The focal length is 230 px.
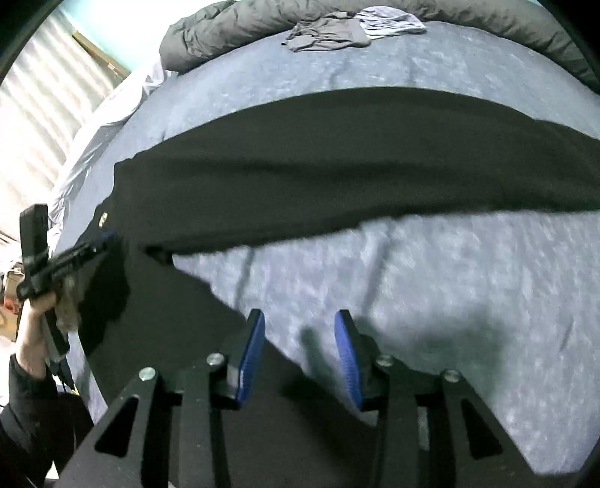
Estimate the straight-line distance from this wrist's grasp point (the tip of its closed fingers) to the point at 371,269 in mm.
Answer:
60

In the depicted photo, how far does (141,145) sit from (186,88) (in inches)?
9.91

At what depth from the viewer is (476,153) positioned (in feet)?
0.42

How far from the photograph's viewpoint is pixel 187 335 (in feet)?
0.57

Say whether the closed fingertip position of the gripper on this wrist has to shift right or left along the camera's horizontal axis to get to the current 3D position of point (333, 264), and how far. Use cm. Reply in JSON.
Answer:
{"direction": "right", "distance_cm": 2.4}

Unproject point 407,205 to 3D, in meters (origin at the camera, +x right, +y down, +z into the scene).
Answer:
(0.077, -0.037, 0.147)

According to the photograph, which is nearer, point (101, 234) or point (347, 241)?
point (347, 241)

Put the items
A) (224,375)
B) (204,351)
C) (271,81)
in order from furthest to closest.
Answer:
(271,81)
(204,351)
(224,375)

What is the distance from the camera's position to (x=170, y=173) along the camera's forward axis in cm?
26.1

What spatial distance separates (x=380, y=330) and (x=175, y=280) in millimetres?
187

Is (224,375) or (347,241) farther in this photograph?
(347,241)

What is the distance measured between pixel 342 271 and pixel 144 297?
0.681ft

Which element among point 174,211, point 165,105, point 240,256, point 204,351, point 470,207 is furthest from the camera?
point 165,105

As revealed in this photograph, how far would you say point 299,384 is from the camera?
0.14 m

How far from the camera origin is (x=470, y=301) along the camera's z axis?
11.9 cm

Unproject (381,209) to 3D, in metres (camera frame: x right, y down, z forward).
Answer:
(0.059, -0.034, 0.154)

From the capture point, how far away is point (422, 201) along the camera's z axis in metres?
0.14

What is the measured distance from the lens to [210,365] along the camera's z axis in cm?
7.4

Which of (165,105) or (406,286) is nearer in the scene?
(406,286)

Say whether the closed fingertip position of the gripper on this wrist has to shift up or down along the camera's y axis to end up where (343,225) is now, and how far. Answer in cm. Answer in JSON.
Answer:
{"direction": "up", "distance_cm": 6.0}

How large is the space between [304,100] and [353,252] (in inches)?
7.29

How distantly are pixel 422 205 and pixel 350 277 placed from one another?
2.89 inches

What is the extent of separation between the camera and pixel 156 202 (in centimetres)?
25.3

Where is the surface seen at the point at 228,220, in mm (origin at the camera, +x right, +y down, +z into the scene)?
(-62, -33, 197)

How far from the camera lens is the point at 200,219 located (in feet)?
0.69

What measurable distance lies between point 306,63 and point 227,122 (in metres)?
0.20

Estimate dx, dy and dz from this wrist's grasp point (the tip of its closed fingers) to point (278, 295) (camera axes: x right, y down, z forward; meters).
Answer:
(-0.016, -0.008, 0.041)
